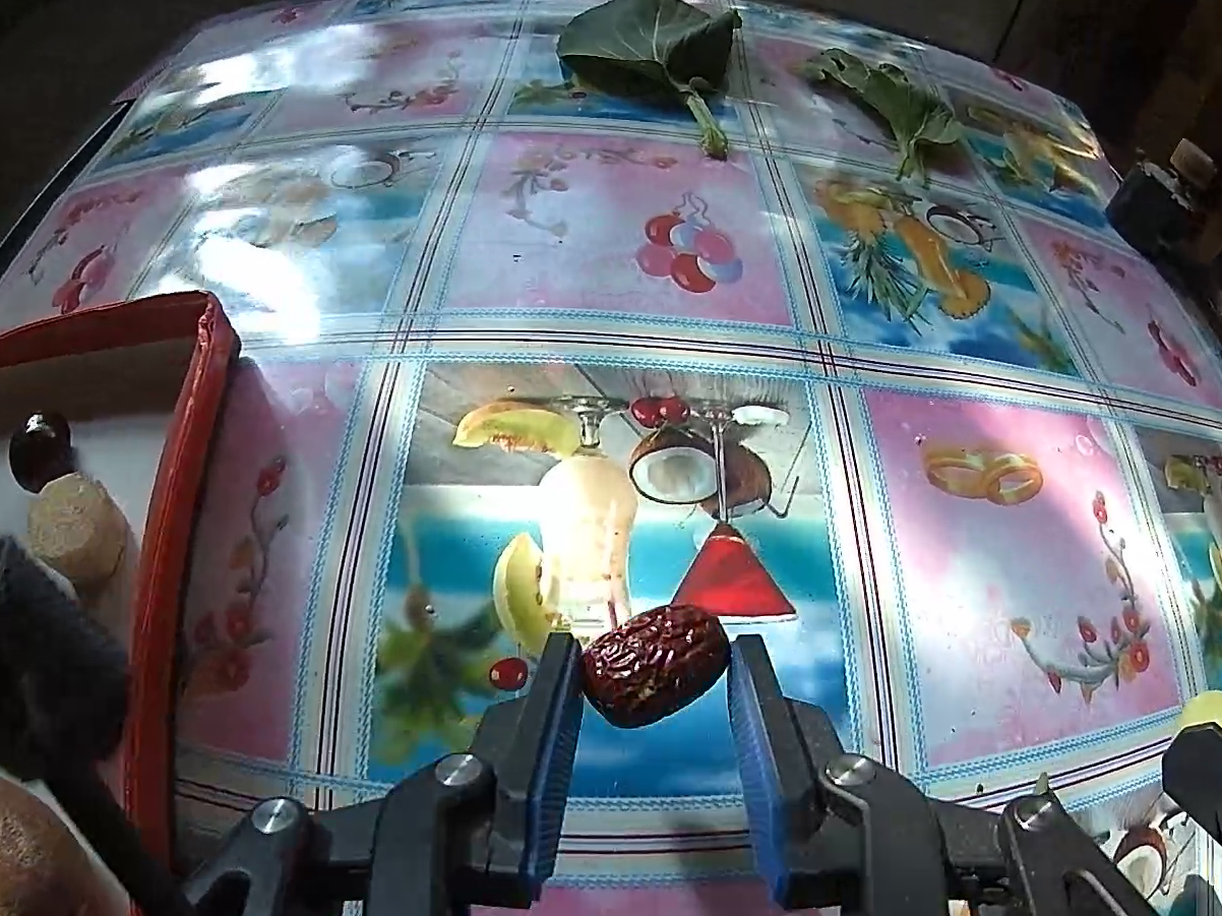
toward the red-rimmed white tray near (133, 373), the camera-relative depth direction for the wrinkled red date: farther
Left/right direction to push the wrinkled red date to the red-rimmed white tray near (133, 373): left.
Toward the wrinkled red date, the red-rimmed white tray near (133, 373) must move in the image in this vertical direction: down.
